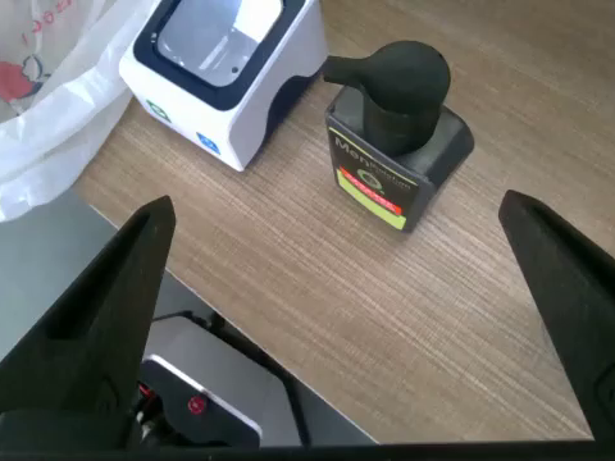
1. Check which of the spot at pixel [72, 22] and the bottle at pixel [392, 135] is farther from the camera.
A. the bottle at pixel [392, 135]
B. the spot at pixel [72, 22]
B
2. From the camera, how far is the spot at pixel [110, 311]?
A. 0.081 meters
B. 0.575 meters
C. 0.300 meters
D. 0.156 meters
A
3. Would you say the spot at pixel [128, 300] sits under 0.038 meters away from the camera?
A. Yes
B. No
B
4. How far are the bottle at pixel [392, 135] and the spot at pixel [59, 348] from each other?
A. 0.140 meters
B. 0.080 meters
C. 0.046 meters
A
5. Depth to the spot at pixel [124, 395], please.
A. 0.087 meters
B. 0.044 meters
A
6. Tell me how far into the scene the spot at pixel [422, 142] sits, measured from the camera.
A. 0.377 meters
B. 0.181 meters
B
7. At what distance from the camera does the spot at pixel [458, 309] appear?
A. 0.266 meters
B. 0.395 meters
A
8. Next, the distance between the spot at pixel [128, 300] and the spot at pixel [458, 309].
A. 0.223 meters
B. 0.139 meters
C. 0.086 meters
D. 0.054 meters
A
